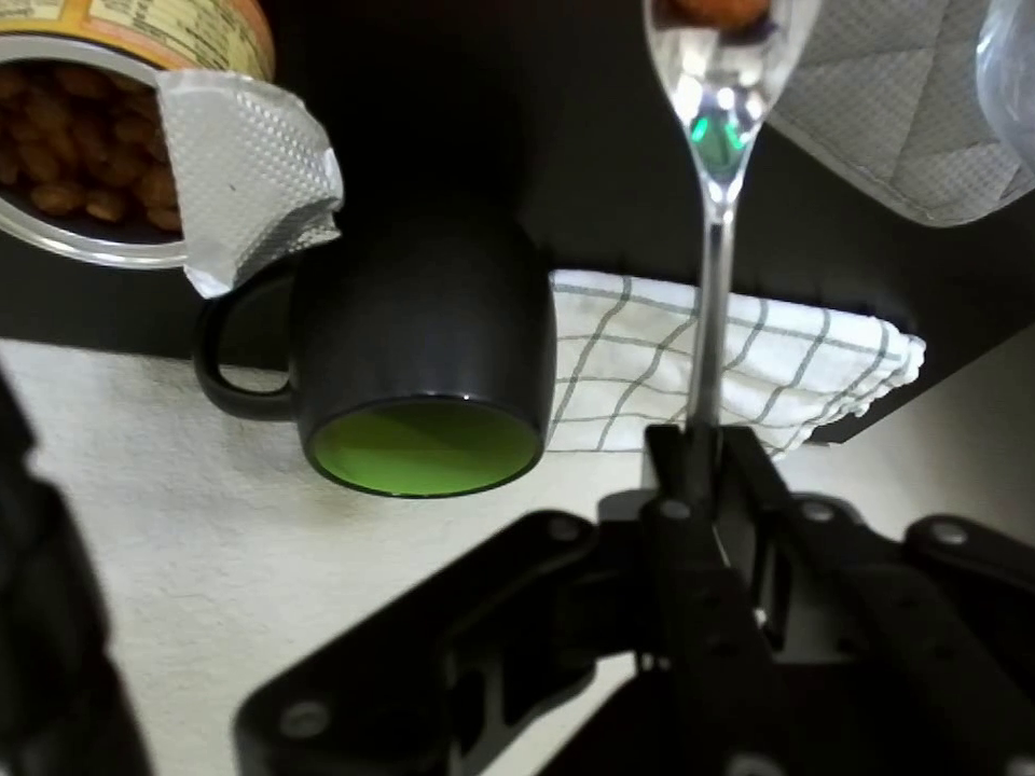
After flipping this image so top swaps with bottom, is the towel at pixel <818, 359> on the left or right? Format: JSON
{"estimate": "right"}
A puck slides from the towel at pixel <818, 359> horizontally toward the right border of the image. Will it go over the image's central vertical line? Format: JSON
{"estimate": "no"}
